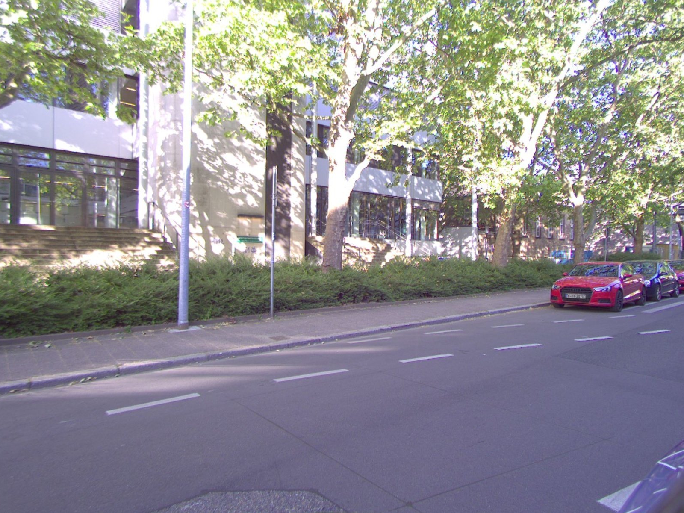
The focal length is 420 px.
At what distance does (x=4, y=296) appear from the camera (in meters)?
6.55

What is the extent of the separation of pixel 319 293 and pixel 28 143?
1455 centimetres

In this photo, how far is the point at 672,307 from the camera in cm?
1267

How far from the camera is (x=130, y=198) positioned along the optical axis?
21.3 m

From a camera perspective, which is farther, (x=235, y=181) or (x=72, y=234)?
(x=235, y=181)

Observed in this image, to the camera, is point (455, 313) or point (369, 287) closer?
point (455, 313)

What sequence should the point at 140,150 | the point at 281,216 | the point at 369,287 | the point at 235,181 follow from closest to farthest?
the point at 369,287
the point at 140,150
the point at 235,181
the point at 281,216

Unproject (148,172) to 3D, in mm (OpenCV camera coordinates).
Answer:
(-7984, -3354, 17245)

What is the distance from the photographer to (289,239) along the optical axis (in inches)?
760

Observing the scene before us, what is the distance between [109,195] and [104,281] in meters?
13.6

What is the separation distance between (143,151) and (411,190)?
1577 centimetres

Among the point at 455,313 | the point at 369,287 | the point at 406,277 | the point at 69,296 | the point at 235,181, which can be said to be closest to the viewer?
the point at 69,296

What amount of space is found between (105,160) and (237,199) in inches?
289

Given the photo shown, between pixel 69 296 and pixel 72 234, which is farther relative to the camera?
pixel 72 234

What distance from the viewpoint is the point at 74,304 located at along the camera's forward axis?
715 centimetres

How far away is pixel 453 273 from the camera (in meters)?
14.8

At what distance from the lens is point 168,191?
53.6 ft

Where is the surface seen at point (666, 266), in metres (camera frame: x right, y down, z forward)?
(12.47, 0.38, 16.69)

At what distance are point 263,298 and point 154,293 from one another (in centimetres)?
225

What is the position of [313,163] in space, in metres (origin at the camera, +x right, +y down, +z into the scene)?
(-1.42, -4.51, 21.34)

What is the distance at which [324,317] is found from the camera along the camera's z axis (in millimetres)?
9436

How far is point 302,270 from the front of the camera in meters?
11.1

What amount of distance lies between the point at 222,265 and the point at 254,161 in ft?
29.3
